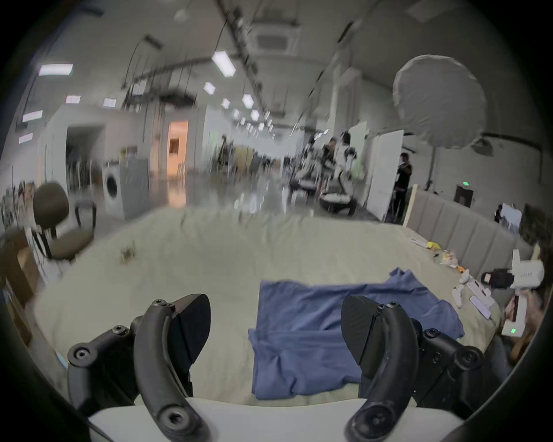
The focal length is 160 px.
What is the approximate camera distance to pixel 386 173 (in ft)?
8.552

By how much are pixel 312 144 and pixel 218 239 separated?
12.837 ft

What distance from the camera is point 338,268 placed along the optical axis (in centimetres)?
60.2

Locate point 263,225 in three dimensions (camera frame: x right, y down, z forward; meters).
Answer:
(-0.076, 0.022, 0.908)

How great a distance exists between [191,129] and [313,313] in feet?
25.218

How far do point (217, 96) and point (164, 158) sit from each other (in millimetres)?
3545

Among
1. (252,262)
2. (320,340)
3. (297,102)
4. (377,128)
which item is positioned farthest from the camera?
(297,102)

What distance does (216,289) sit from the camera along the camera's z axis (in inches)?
16.92

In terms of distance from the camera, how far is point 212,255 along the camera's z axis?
57.7 cm

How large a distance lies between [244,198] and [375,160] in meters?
3.047

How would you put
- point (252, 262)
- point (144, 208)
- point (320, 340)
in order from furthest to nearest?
1. point (144, 208)
2. point (252, 262)
3. point (320, 340)

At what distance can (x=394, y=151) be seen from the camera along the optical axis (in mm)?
2278

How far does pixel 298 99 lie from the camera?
5838mm

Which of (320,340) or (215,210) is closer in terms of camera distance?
(320,340)

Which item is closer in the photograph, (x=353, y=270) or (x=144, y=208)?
(x=353, y=270)

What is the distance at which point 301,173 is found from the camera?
4.089 metres

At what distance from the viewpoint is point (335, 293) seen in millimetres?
454

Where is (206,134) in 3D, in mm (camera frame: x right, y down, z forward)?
(-2968, -3668, 5858)

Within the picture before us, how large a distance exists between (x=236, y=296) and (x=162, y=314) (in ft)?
1.294

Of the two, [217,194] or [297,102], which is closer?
[217,194]

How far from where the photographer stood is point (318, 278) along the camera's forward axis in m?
0.532

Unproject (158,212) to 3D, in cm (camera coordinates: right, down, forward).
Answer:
(-77.0, -6.3, 89.4)

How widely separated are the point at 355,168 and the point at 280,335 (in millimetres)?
4080
